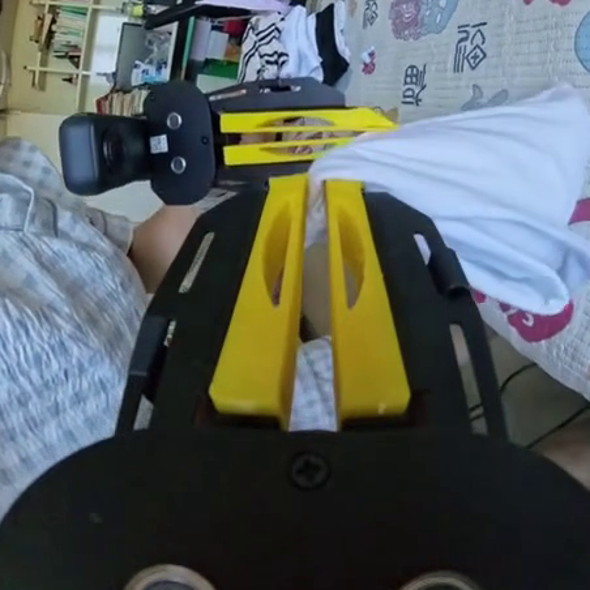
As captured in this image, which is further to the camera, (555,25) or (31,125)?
(31,125)

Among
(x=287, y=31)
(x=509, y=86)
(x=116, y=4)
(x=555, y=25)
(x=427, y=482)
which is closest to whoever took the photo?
(x=427, y=482)

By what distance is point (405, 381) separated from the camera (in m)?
0.068

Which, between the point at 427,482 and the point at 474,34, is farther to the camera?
the point at 474,34

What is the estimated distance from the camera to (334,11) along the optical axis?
0.639 m

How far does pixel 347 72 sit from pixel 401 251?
738 mm

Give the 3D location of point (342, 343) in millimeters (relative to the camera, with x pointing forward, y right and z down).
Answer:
(74, 9, 10)

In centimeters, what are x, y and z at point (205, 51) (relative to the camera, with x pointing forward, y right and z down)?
(207.2, -64.6, -160.8)

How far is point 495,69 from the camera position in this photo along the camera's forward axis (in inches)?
12.96

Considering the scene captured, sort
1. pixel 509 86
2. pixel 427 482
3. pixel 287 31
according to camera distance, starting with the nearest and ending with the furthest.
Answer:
1. pixel 427 482
2. pixel 509 86
3. pixel 287 31

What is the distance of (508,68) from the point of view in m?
0.312

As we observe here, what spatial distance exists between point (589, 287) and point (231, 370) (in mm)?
347

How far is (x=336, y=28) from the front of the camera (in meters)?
0.641

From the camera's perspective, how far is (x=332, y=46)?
2.133 ft

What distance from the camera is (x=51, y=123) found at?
2.268 meters

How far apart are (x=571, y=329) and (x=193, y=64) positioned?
99.57 inches

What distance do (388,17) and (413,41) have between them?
106mm

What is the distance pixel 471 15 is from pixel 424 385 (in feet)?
1.628

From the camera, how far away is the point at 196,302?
3.19 inches

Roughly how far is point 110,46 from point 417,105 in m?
2.655

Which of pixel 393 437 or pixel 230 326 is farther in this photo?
pixel 230 326

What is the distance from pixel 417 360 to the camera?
70 mm

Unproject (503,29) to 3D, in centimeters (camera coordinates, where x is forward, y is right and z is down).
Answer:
(30.2, 24.6, -29.2)
